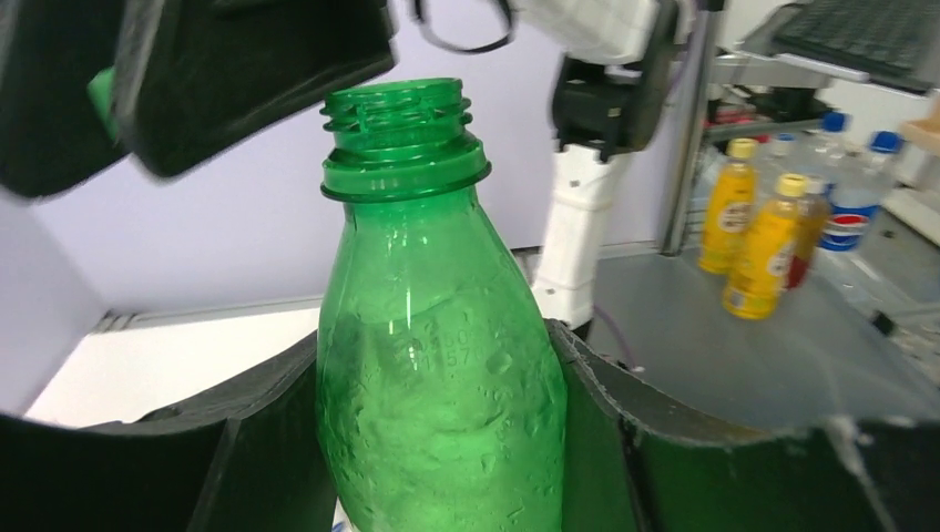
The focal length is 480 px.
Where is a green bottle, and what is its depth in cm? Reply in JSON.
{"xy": [441, 394], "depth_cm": 8.9}
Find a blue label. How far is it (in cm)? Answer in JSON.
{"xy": [850, 221], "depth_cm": 67.2}
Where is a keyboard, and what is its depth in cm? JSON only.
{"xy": [869, 36], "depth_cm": 48.0}
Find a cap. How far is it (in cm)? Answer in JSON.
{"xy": [792, 183], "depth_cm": 59.7}
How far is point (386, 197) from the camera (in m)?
0.083
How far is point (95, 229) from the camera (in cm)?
79.1
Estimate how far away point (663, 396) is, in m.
0.087
